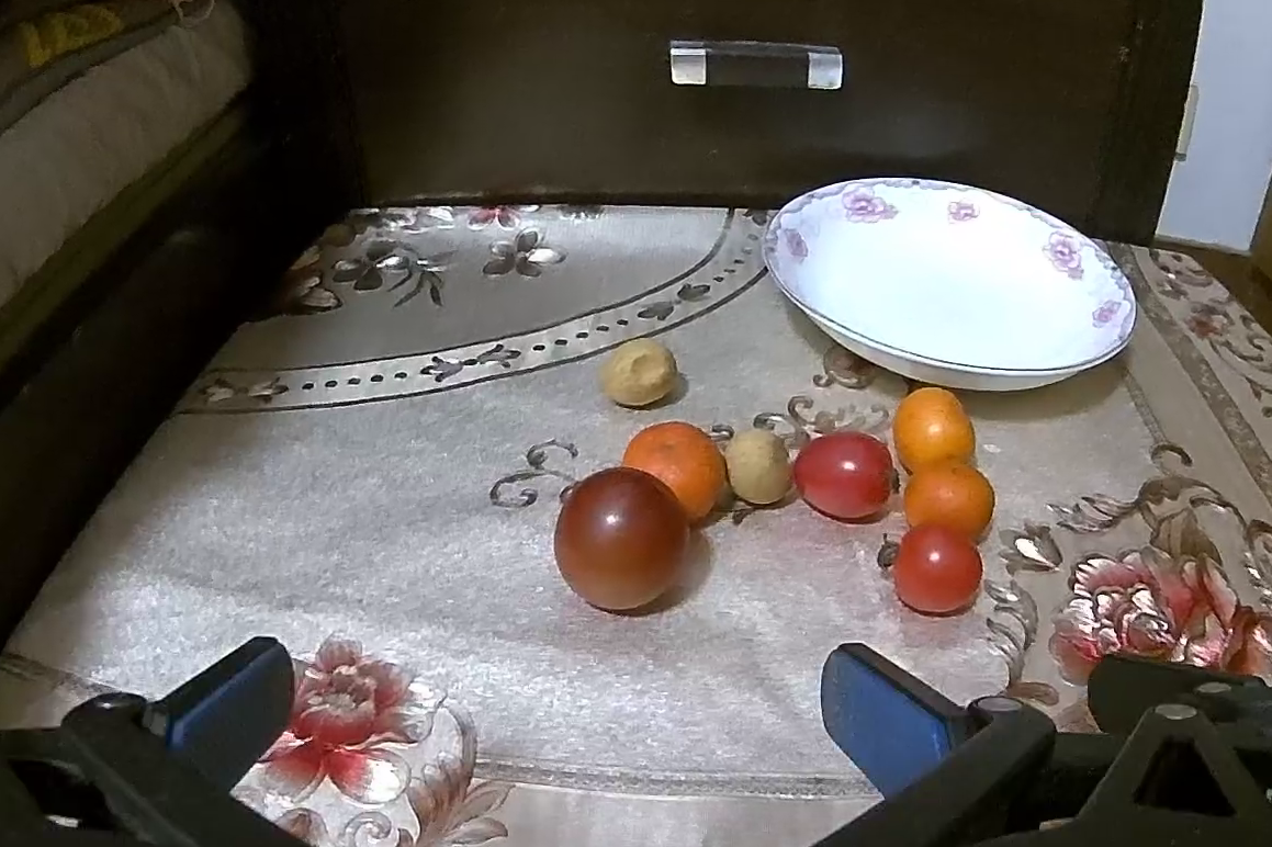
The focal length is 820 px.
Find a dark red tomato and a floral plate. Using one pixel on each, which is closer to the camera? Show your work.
Dark red tomato: pixel (841, 472), depth ≈ 25.7 cm
Floral plate: pixel (950, 283), depth ≈ 36.4 cm
Compare the depths: 25.7 < 36.4
Answer: dark red tomato
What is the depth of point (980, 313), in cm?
34.5
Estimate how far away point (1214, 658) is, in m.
0.198
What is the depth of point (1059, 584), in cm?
23.3
